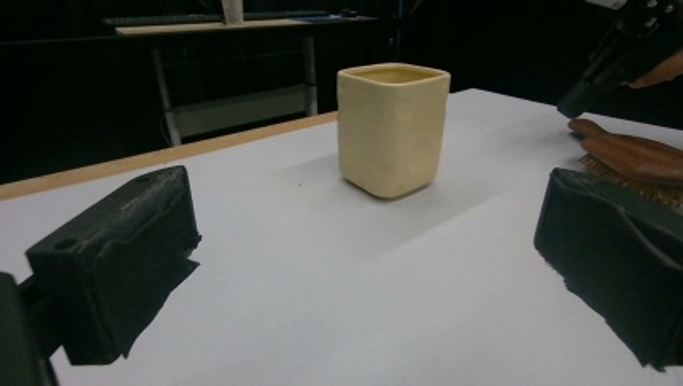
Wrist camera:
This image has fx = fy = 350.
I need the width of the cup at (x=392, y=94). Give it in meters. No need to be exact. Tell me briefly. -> Around 0.10 meters, I'd say.
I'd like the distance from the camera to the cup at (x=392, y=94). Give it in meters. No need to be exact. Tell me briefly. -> About 0.28 meters.
